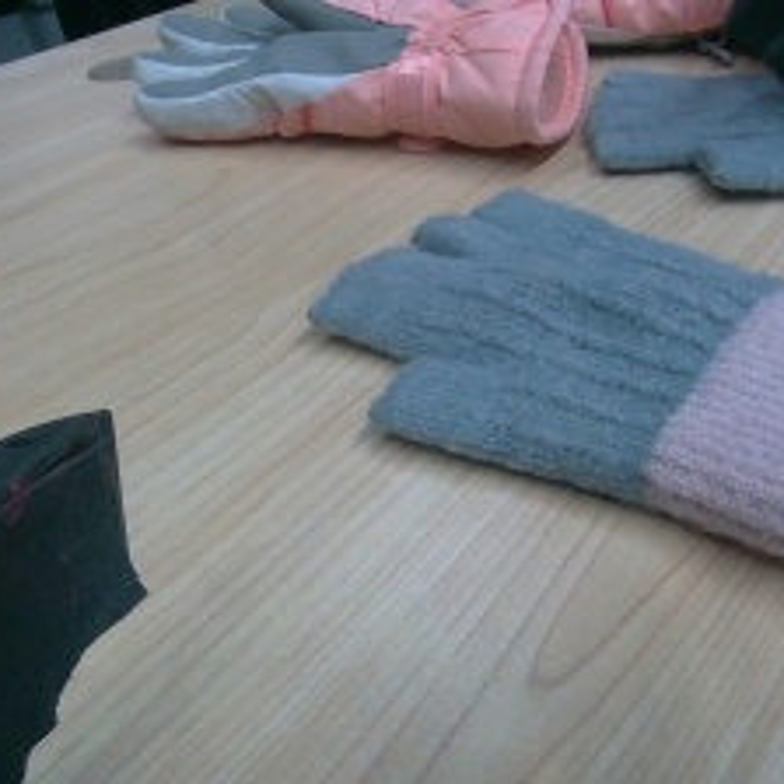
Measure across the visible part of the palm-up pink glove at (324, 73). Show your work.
Actual span ≈ 20.0 cm
Edge pixels: (138, 73), (586, 73)
Span in pixels = 586 - 138 = 448 px
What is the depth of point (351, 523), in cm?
16.5
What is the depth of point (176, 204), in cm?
29.2
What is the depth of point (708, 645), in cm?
13.7
